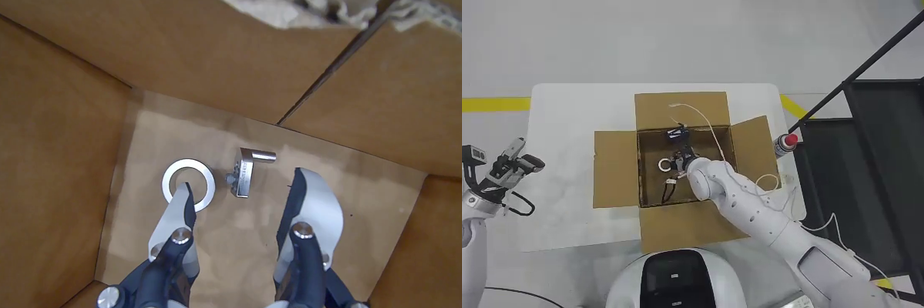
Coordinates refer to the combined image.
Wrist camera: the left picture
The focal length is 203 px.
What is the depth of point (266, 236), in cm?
19.7
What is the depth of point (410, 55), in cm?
4.6
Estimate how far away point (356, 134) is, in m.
0.132
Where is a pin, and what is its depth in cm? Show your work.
Location: (246, 168)
Endpoints: (231, 190), (260, 150)
Apparent span = √((260 - 231)² + (190 - 150)²) = 49 px
Actual span ≈ 4.4 cm
Distance from the camera = focal length · actual span / apparent span = 203 · 4.4 / 49 = 18.2 cm
